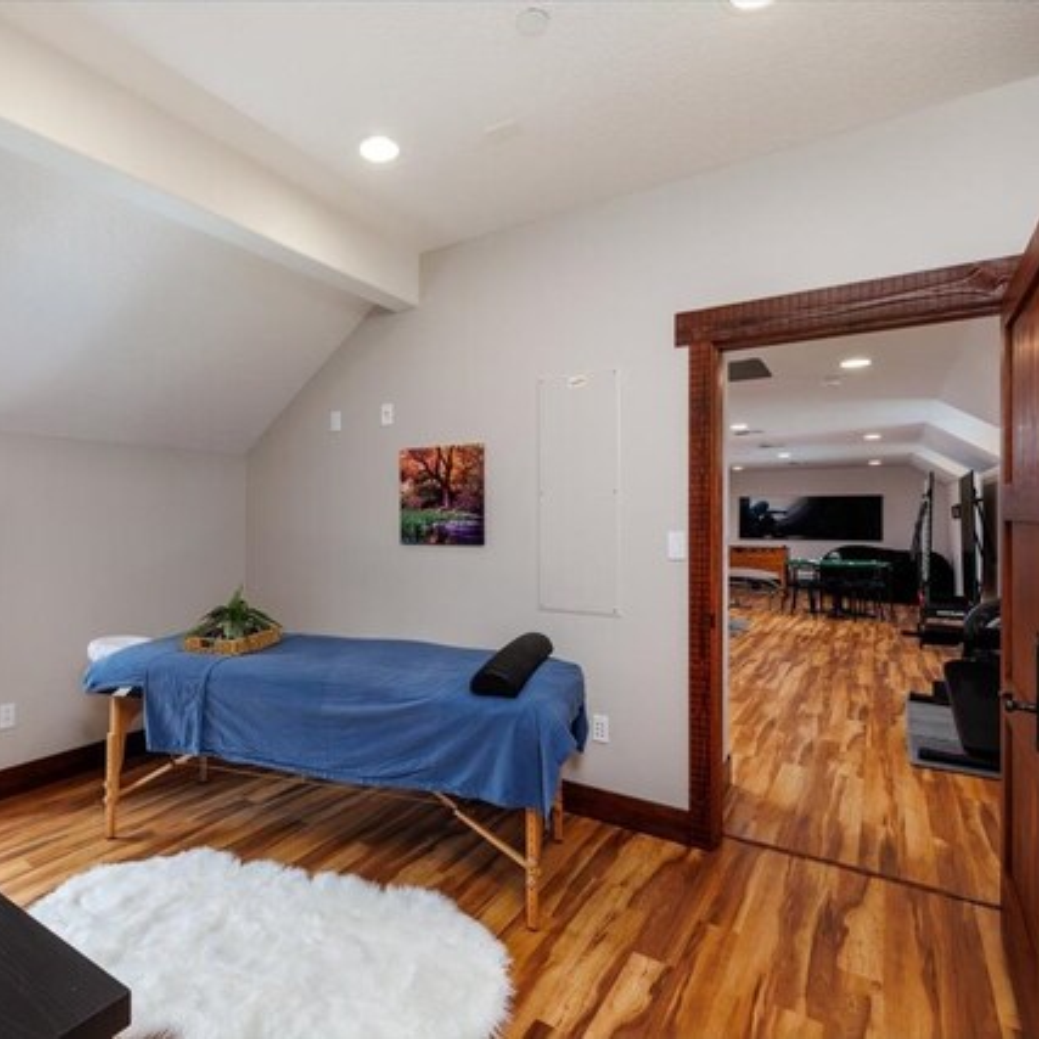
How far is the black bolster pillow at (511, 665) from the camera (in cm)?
243.8
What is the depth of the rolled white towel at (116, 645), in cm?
308.8
